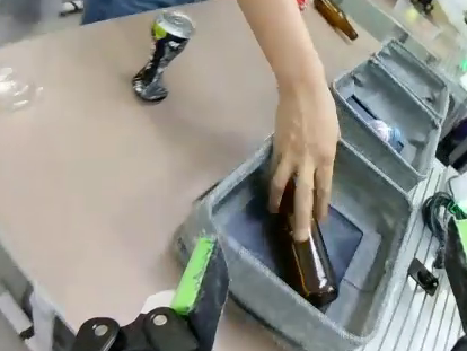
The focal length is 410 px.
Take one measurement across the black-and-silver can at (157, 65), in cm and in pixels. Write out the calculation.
Actual size ≈ 12.9 cm
Edge pixels: (143, 98), (180, 12)
Size in pixels = √((180 − 143)² + (98 − 12)²) = 94 px
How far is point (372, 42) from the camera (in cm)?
123.0
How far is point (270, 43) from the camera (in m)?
0.467
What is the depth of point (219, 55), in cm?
74.6
